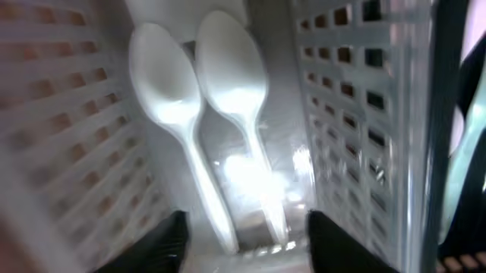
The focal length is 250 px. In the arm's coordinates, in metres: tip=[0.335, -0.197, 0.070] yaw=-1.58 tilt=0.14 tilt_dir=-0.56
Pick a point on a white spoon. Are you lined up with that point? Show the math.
White spoon: pixel (164, 80)
Spot straight below the gripper: (234, 148)
Offset right in the picture ≈ -0.042 m
Offset up in the picture ≈ 0.047 m
Picture right, in the arm's axes = (cos(yaw), sin(yaw)) = (cos(-1.58), sin(-1.58)) = (-0.009, -1.000)
Picture up, in the arm's axes = (-sin(yaw), cos(yaw)) = (1.000, -0.009)
Move = offset right * picture right + offset up * picture up = -0.042 * (-0.009, -1.000) + 0.047 * (1.000, -0.009) = (0.047, 0.042) m
New position = tip + move = (0.335, -0.197) + (0.047, 0.042) = (0.382, -0.155) m
Distance to move = sqrt(0.047^2 + 0.042^2) = 0.063 m
Lined up (within 0.02 m)? 0.063 >= 0.02, so no
